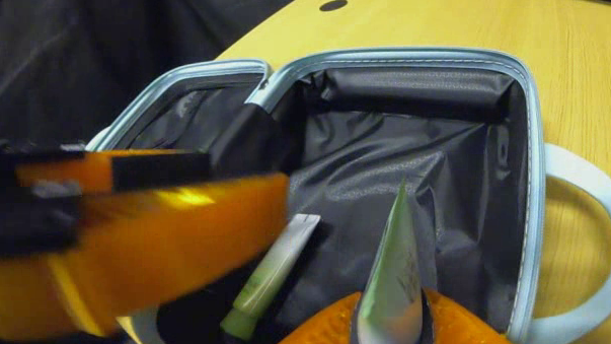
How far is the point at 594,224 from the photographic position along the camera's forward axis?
0.546 ft

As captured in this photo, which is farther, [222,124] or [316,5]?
[316,5]

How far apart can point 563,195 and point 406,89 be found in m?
0.176

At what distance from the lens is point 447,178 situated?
25.1cm

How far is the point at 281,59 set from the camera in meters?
0.484

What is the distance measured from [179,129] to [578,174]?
42.3cm

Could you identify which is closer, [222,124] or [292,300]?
[292,300]

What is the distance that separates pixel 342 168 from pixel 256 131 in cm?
8.9

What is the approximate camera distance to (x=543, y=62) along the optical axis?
27.0cm

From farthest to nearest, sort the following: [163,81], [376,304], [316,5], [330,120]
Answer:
[316,5]
[163,81]
[330,120]
[376,304]

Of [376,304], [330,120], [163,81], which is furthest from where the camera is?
[163,81]

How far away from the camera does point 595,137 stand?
19.8 cm

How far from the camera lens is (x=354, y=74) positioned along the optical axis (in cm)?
29.3

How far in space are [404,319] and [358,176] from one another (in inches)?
7.79

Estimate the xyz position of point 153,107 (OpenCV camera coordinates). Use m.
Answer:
(-0.222, -0.098, 0.418)

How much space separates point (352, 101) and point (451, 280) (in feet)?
0.710

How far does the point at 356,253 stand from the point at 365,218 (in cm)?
3.4

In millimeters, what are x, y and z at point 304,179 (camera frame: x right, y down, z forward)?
(-1, 8, 306)

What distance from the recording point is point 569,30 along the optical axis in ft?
0.937

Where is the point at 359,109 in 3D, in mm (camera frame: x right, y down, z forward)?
(55, -75, 329)

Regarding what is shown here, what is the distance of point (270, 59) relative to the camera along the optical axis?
0.497 meters

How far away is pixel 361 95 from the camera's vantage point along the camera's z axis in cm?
30.9

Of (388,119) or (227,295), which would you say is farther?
(388,119)
